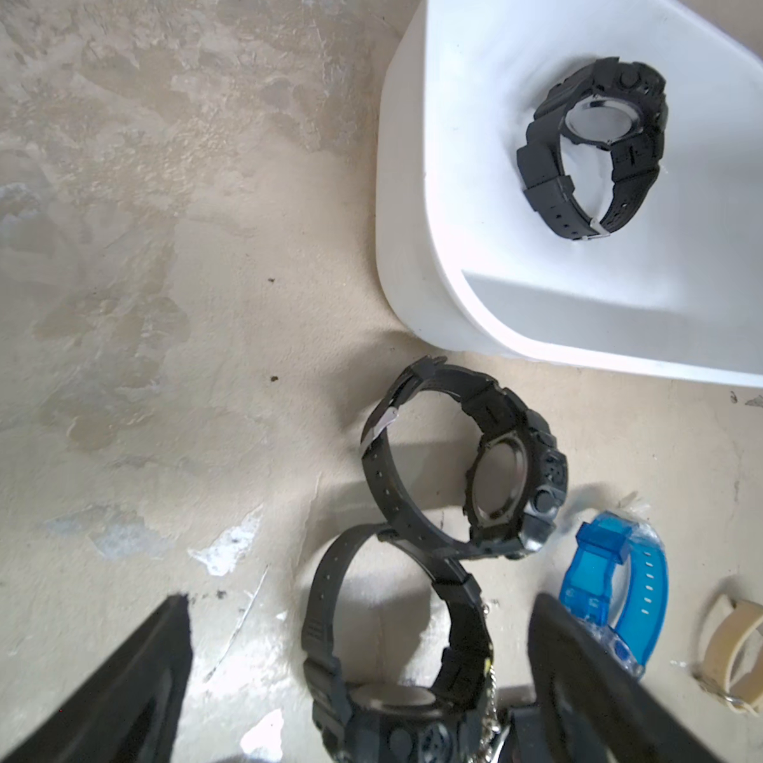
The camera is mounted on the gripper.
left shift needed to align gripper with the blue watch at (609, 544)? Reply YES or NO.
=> NO.
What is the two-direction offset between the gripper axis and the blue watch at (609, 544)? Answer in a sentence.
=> Shift 12.2 centimeters right and 7.9 centimeters down.
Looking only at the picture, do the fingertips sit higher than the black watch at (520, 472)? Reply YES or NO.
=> NO.
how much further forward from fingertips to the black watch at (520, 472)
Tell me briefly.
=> 7.1 centimeters forward.
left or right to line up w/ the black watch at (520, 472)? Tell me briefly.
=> From what I can see, right.
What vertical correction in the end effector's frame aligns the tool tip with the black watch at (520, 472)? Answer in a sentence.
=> Shift 2.2 centimeters down.
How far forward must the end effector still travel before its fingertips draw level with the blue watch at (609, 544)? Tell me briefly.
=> Around 8.8 centimeters to go.
